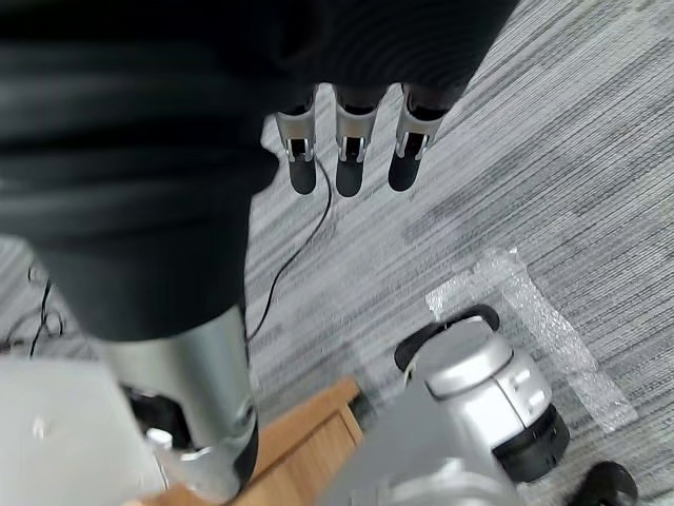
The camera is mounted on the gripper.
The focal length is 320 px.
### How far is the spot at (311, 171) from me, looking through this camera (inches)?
About 6.8 inches

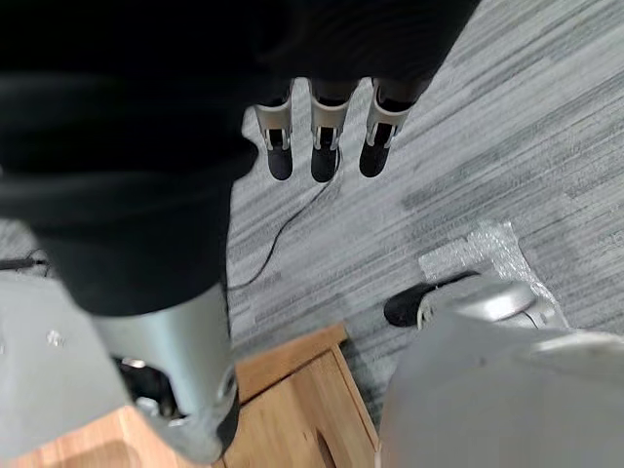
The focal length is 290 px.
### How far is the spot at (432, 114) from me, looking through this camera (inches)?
About 25.2 inches

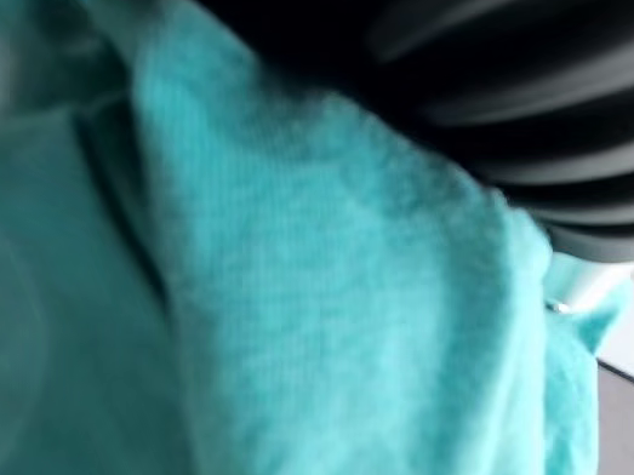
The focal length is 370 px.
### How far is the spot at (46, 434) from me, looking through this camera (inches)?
About 2.3 inches

